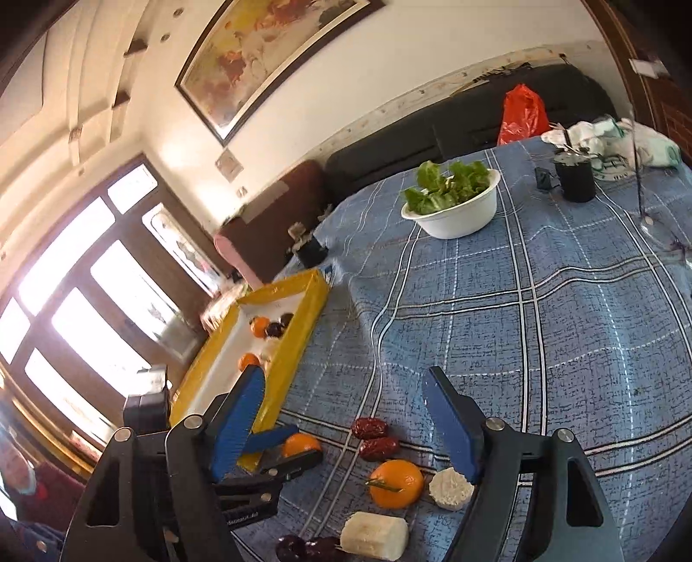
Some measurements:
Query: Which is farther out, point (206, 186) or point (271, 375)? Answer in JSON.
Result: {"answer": "point (206, 186)"}
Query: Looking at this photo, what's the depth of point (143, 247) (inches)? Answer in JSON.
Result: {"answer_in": 98.4}
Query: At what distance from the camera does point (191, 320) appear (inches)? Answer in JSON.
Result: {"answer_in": 113.9}
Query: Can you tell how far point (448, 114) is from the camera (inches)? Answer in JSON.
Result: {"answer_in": 42.2}
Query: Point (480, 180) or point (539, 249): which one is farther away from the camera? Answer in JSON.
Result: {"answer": "point (480, 180)"}
